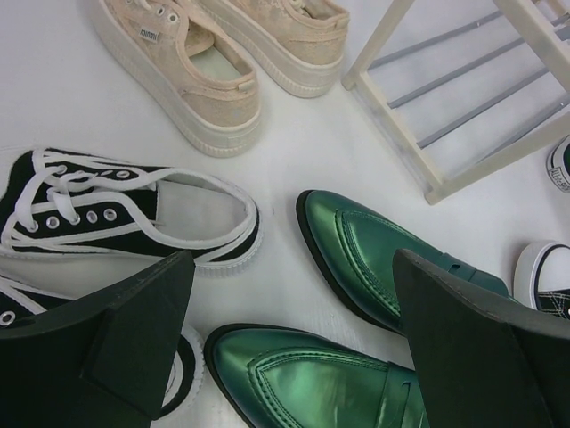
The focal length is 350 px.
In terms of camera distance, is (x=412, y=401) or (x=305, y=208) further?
(x=305, y=208)

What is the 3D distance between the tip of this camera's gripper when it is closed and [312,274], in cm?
19.7

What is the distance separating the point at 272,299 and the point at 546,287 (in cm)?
29.7

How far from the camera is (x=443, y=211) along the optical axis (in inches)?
16.11

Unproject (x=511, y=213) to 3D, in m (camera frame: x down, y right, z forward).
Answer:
(-0.001, 0.282, 0.438)

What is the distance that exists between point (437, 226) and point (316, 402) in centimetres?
24.5

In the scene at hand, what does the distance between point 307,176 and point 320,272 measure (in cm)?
10.4

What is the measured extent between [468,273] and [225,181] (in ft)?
0.72

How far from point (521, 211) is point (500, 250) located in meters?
0.07

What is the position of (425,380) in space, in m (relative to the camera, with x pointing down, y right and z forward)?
(0.055, 0.045, 0.114)

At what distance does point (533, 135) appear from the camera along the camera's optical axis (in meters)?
0.28

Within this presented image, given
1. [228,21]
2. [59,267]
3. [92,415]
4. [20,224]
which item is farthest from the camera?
[228,21]

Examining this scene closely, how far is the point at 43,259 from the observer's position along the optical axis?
0.28 m

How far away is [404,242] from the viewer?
12.39 inches

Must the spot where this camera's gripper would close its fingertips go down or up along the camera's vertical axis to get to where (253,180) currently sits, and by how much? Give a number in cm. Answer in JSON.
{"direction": "up", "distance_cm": 5.4}

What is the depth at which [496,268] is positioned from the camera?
0.40m

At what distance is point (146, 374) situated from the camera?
10.3 cm

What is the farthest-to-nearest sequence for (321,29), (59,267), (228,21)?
(228,21) → (321,29) → (59,267)

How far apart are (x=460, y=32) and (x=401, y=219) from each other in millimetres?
339

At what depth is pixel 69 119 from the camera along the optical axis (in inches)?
12.83

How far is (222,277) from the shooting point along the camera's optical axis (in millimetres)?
318

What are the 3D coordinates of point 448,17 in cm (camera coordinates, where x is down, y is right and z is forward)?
(-30.2, 24.3, 52.7)

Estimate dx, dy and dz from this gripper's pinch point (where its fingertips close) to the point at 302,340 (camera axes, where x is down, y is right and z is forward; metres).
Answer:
(0.080, 0.009, 0.127)

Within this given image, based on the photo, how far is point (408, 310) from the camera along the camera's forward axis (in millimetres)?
129

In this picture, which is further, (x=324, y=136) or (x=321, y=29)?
(x=324, y=136)

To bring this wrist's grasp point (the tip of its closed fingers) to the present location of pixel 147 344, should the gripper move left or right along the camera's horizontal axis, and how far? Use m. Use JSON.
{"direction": "left", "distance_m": 0.044}

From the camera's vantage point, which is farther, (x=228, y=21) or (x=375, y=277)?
(x=228, y=21)
